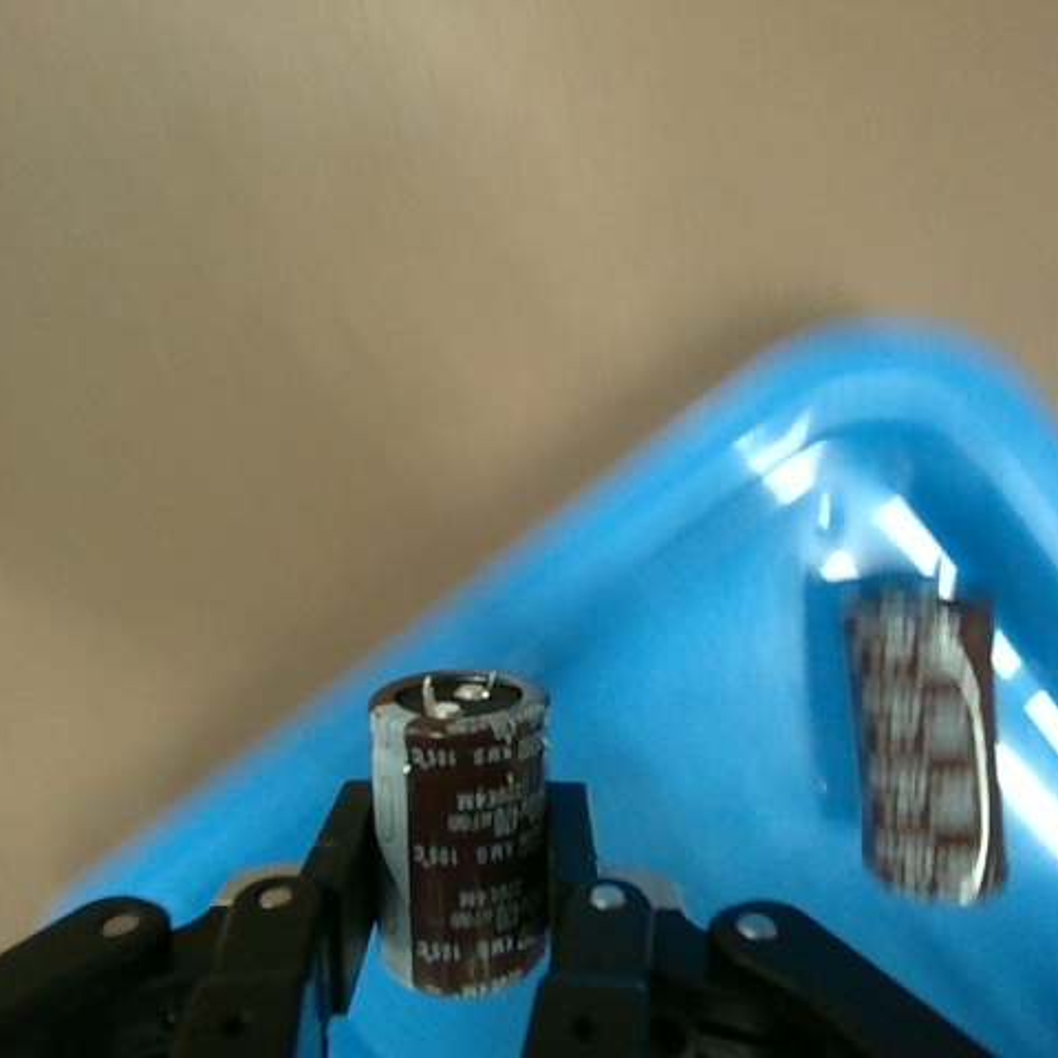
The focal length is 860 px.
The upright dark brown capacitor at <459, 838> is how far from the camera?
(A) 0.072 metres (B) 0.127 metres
B
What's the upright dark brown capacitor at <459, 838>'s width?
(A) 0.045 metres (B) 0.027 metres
B
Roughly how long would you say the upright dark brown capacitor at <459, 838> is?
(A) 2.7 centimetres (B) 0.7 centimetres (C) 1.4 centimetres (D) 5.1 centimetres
D
